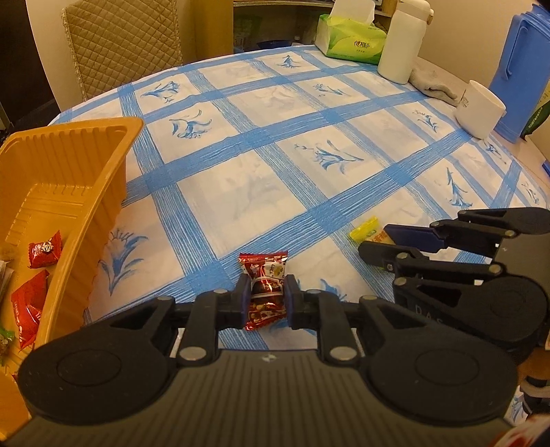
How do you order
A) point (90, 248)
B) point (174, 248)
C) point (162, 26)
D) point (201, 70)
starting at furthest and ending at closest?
point (162, 26) → point (201, 70) → point (174, 248) → point (90, 248)

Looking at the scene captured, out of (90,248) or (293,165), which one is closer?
(90,248)

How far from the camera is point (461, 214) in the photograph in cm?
15.3

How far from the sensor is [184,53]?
100.6 cm

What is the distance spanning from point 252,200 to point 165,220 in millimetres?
77

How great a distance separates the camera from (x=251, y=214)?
213 millimetres

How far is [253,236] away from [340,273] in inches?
2.89

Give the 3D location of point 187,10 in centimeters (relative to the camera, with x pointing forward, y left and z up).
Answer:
(82.8, 36.6, 93.1)

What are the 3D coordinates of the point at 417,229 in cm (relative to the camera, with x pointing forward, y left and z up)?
(16.7, -11.0, -0.9)

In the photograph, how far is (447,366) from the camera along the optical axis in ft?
0.147

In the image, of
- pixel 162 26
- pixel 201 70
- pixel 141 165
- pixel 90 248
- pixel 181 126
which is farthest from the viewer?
pixel 162 26

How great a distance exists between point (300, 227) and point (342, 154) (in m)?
0.109

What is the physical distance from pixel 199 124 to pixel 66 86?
109.5 centimetres

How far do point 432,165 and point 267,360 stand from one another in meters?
0.313

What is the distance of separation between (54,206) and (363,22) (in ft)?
1.985

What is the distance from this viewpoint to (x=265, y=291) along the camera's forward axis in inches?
5.85

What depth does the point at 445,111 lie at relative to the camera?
1.210ft

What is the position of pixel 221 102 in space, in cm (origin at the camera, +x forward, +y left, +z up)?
(30.9, 6.2, 15.1)

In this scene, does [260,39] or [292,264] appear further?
[260,39]

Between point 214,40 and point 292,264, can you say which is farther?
point 214,40

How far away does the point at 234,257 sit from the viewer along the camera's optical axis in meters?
0.190

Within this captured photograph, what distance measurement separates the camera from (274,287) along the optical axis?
0.150 m

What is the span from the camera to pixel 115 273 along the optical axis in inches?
6.84
